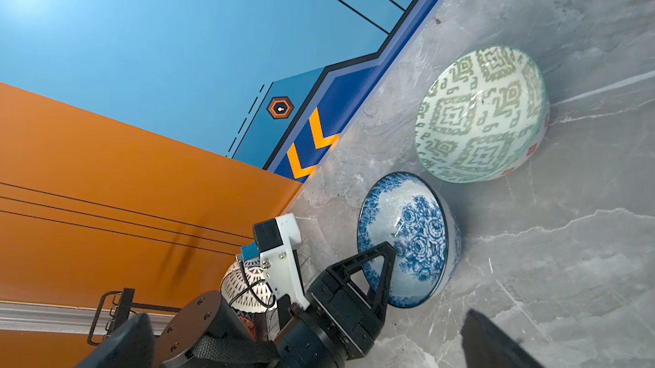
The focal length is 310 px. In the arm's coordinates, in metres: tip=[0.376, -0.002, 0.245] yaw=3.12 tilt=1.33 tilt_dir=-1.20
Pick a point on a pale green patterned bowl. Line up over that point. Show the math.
Pale green patterned bowl: at (482, 119)
Spot straight below the gripper: (618, 363)
Error right in the picture ≈ -0.011 m
Error up in the picture ≈ 0.197 m
Picture right, in the arm's axes = (cos(yaw), sin(yaw)) = (cos(3.12), sin(3.12)) = (-1.000, 0.022)
Picture up, in the arm's axes = (-sin(yaw), cos(yaw)) = (-0.022, -1.000)
Move = error right × picture right + error up × picture up = -0.011 × (-1.000, 0.022) + 0.197 × (-0.022, -1.000) = (0.007, -0.197) m
Target = tip + move = (0.376, -0.002) + (0.007, -0.197) = (0.383, -0.199) m
Length of the move = √(0.007² + (-0.197)²) = 0.197 m
Already lined up (within 0.02 m)? 0.197 ≥ 0.02, so no
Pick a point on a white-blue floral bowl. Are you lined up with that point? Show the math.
White-blue floral bowl: at (405, 213)
Spot straight below the gripper: (618, 363)
Error right in the picture ≈ -0.103 m
Error up in the picture ≈ 0.128 m
Picture right, in the arm's axes = (cos(yaw), sin(yaw)) = (cos(3.12), sin(3.12)) = (-1.000, 0.022)
Picture up, in the arm's axes = (-sin(yaw), cos(yaw)) = (-0.022, -1.000)
Move = error right × picture right + error up × picture up = -0.103 × (-1.000, 0.022) + 0.128 × (-0.022, -1.000) = (0.100, -0.130) m
Target = tip + move = (0.376, -0.002) + (0.100, -0.130) = (0.476, -0.132) m
Length of the move = √(0.100² + (-0.130)²) = 0.164 m
Lined up (within 0.02 m)? 0.164 ≥ 0.02, so no
